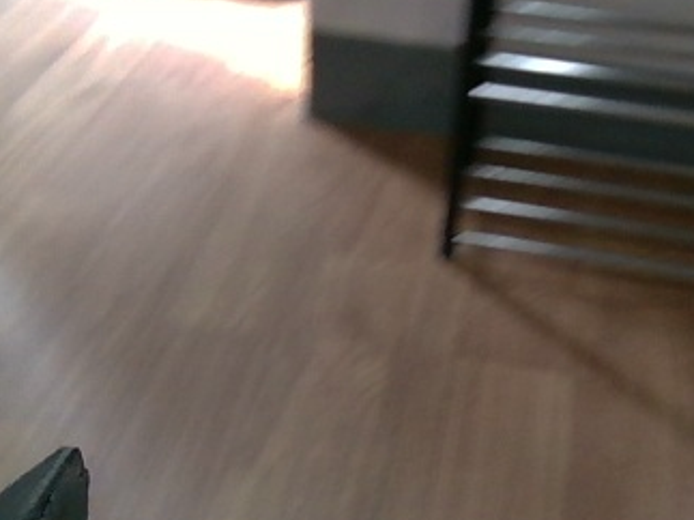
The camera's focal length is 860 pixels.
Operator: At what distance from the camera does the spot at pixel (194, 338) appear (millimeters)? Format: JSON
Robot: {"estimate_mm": 742}
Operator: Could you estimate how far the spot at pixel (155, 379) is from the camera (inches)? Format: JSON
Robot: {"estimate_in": 27.9}
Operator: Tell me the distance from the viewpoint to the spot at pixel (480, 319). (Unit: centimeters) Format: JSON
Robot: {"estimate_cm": 76.0}
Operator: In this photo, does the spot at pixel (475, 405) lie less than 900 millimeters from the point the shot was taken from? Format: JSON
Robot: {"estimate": true}
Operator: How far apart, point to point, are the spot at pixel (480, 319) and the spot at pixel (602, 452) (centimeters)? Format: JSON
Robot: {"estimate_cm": 16.3}
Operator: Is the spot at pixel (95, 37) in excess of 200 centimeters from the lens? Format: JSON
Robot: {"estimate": false}
